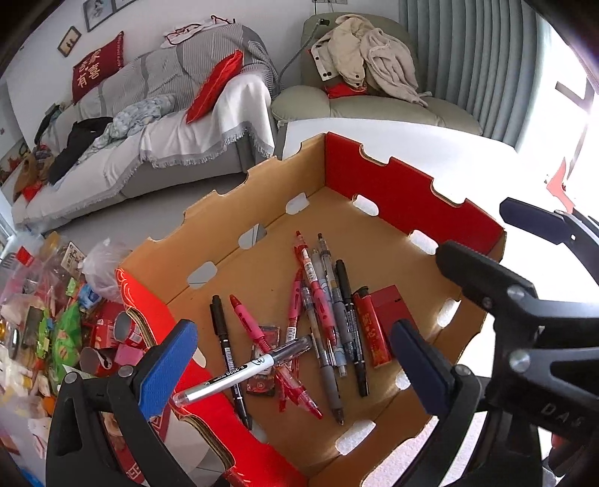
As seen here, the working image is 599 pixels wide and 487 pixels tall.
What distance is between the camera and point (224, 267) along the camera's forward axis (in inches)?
10.29

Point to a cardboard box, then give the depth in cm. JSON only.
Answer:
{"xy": [412, 187], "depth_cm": 21.9}

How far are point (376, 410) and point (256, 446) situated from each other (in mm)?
106

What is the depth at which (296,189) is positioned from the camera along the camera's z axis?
28.9 cm

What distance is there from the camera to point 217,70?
72.9 centimetres

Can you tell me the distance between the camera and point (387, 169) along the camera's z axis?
0.753ft

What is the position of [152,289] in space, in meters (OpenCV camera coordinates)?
(-0.149, 0.035, 0.209)

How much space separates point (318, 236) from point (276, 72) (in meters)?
1.564

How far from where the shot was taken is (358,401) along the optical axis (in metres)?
0.166

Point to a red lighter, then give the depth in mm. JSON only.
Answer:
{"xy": [371, 332], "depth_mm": 190}

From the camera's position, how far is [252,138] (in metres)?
0.904

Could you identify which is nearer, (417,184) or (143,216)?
(417,184)

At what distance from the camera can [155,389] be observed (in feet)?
0.203

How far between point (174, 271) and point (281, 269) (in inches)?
4.63

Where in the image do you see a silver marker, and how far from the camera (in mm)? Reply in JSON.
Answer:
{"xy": [243, 369], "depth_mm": 138}

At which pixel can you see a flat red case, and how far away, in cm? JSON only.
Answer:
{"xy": [393, 304], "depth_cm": 20.5}

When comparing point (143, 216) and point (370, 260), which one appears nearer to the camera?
point (370, 260)

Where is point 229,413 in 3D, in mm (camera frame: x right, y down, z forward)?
(-51, 126, 148)

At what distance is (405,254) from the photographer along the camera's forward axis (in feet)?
0.819

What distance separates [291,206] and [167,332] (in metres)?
0.215

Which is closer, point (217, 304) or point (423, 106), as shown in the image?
point (217, 304)
